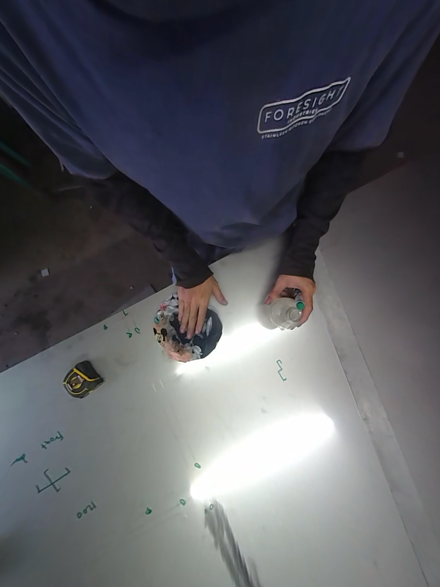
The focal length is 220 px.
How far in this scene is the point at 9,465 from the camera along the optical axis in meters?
0.527

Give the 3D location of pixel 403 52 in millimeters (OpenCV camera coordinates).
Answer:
(174, -229, 207)

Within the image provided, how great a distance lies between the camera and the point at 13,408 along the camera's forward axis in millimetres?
517

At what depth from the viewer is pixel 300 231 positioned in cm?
47.3

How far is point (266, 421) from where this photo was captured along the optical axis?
511 mm

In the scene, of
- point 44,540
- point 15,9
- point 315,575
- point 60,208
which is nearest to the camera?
point 15,9

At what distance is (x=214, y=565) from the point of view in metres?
0.468

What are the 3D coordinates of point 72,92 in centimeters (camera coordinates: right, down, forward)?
(-14.1, -19.1, 20.8)

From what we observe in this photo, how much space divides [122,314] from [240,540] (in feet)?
1.908

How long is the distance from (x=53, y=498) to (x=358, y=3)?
3.017 ft

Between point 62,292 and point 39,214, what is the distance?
64.3cm

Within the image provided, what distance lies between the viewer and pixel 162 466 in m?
0.512

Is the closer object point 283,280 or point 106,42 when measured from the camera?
point 106,42

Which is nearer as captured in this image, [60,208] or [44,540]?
[44,540]

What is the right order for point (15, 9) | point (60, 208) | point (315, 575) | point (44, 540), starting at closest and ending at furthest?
point (15, 9) → point (315, 575) → point (44, 540) → point (60, 208)

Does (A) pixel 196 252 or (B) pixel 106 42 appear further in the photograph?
(A) pixel 196 252

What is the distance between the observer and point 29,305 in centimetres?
141.1

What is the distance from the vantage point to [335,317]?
550mm

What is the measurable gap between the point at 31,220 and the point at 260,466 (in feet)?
6.540

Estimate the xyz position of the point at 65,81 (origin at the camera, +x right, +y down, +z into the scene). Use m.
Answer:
(-0.141, -0.194, 0.199)

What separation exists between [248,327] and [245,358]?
8.0cm

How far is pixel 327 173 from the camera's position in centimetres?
41.2

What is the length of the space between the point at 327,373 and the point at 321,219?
35.8cm
